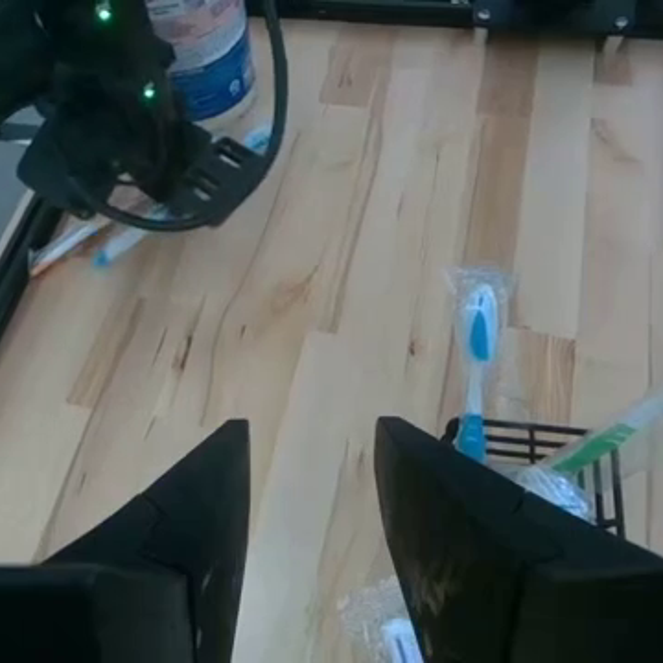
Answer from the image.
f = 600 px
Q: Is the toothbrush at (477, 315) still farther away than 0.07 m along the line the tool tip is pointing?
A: yep
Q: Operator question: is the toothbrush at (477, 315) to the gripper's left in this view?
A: nope
